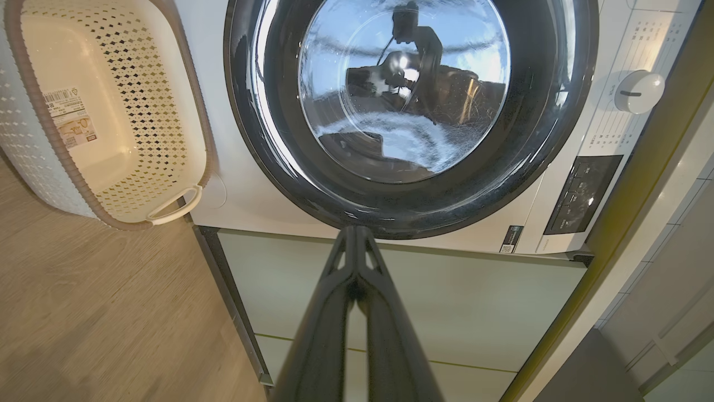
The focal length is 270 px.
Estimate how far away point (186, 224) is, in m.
0.641
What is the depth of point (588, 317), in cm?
54.1
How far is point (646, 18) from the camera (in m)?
0.312
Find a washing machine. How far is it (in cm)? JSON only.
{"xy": [432, 120], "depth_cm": 42.5}
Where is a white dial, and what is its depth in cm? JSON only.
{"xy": [640, 90], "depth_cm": 34.3}
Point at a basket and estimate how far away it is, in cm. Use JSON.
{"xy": [107, 143], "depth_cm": 43.8}
